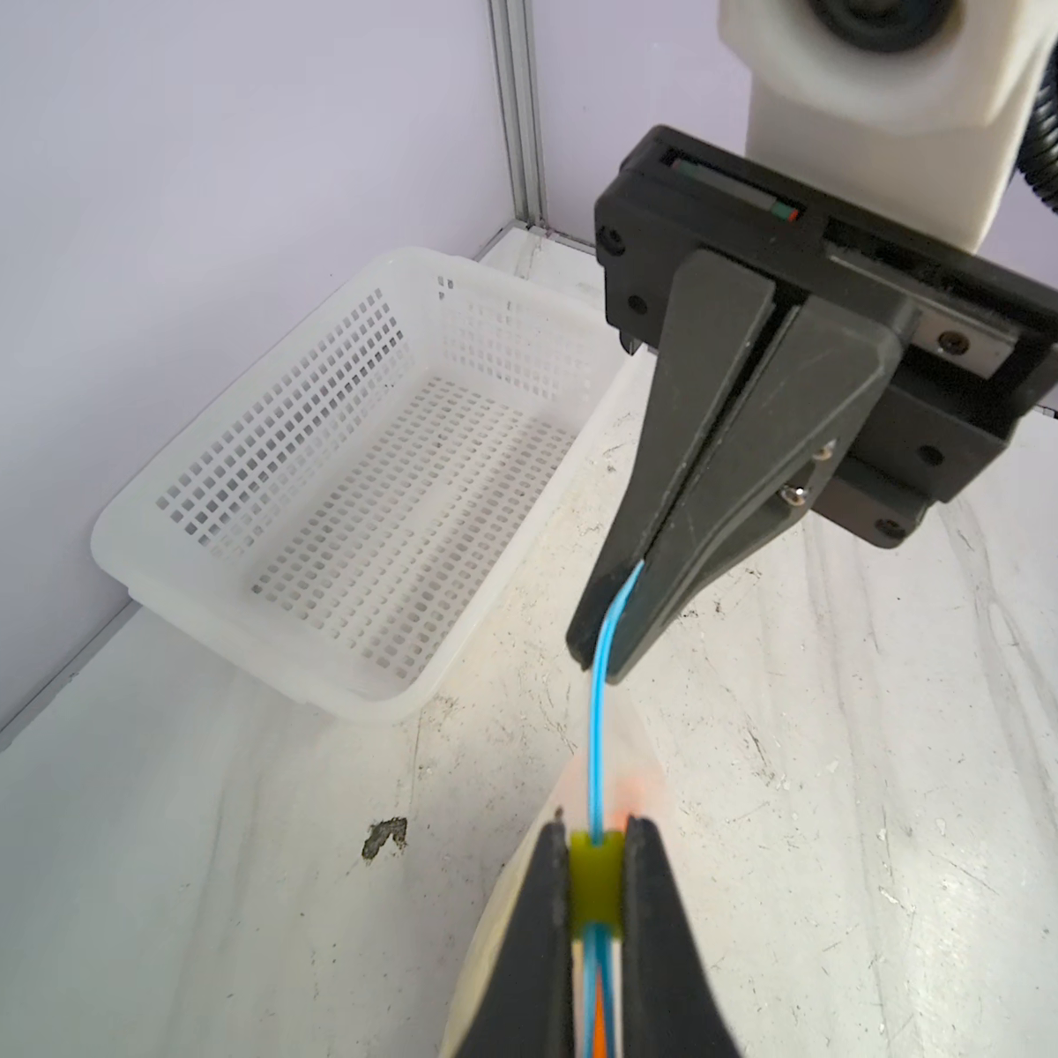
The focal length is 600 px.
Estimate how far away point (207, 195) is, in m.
0.43
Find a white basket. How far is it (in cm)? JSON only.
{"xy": [325, 531], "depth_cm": 50.6}
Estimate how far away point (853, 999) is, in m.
0.35
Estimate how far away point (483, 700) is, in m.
0.44
